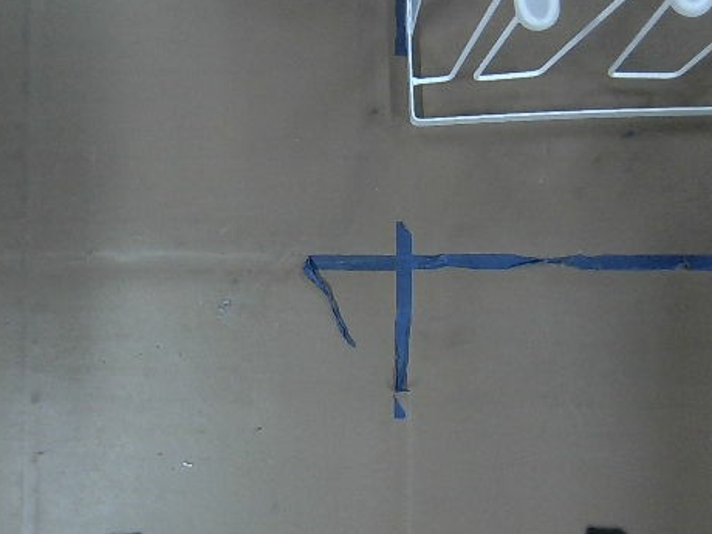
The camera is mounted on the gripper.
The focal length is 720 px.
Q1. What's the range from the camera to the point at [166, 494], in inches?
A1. 18.2 inches

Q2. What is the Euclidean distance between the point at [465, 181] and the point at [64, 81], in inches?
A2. 10.8 inches

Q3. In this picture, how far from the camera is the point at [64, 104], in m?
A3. 0.473 metres

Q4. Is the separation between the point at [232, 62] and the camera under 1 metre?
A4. Yep

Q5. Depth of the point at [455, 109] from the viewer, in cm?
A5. 47.7 centimetres

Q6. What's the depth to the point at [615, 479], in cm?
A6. 46.8 centimetres

